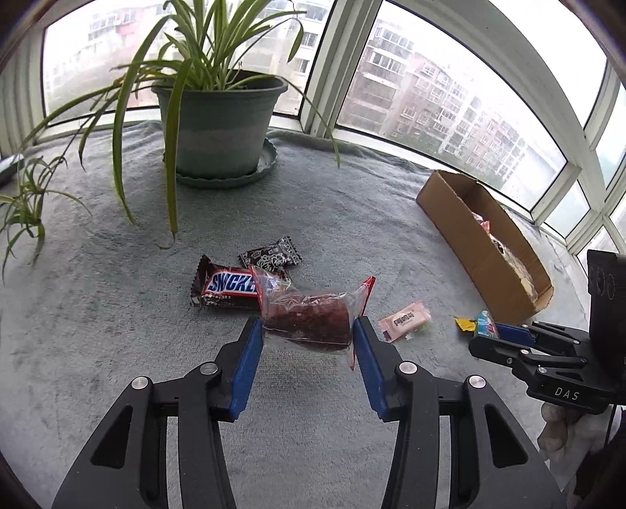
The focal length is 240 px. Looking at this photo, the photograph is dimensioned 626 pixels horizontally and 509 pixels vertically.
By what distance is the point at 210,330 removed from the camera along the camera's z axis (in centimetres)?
15.8

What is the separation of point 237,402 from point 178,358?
100mm

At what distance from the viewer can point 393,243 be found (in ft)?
0.88

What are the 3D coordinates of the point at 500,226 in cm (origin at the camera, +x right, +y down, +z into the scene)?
(36.1, -6.3, 34.4)

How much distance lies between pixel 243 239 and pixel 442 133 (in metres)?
0.49

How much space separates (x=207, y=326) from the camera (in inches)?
6.29

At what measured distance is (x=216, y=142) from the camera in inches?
8.06

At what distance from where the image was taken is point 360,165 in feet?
1.22

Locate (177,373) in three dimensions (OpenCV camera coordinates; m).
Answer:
(-0.089, 0.076, 0.132)

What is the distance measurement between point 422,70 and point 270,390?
53.3 centimetres

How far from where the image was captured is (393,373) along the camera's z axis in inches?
2.86

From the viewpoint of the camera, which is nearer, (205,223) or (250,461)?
(250,461)

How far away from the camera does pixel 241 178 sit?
247 millimetres

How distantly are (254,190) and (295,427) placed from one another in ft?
0.78

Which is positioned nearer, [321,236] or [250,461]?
[250,461]

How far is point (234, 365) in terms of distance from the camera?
77 millimetres

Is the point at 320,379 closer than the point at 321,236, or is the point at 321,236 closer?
the point at 320,379

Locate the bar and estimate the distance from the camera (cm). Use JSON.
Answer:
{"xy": [222, 285], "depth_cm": 16.5}
